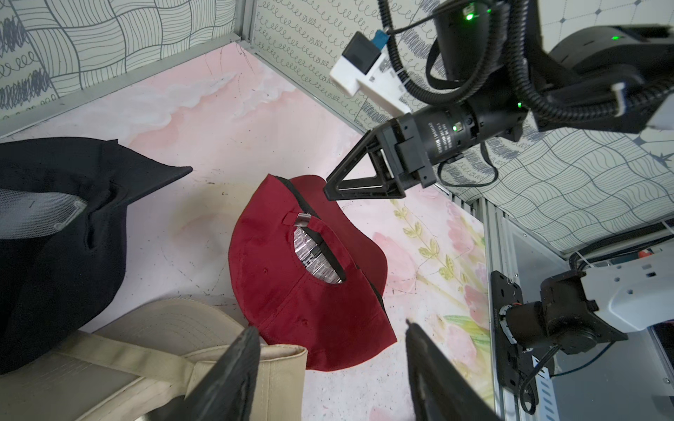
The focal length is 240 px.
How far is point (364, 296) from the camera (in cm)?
28.3
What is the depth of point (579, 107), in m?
0.174
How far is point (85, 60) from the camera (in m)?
0.329
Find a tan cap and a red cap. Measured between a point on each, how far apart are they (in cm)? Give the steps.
Tan cap: at (111, 374), depth ~ 18.4 cm
Red cap: at (312, 313), depth ~ 27.6 cm
Difference across the image ~ 14.9 cm
Depth difference = 27.6 - 18.4 = 9.2 cm
Total distance = sqrt(difference across the image**2 + depth difference**2) = sqrt(14.9**2 + 9.2**2) = 17.5 cm
